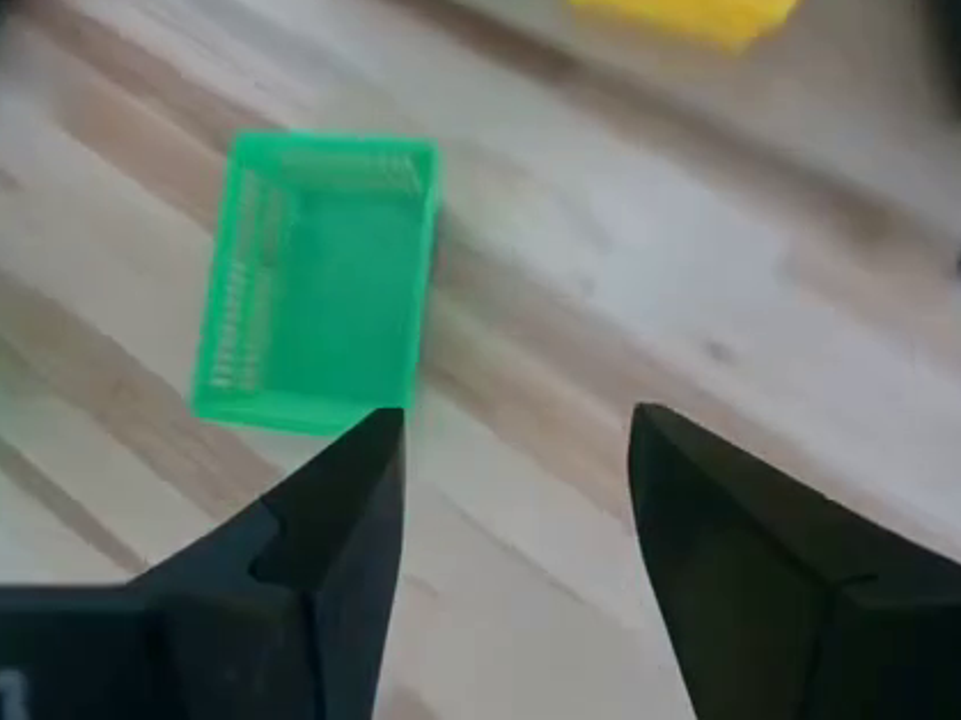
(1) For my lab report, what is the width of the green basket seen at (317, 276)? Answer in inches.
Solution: 4.4
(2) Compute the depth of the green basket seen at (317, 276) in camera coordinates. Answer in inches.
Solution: 16.6
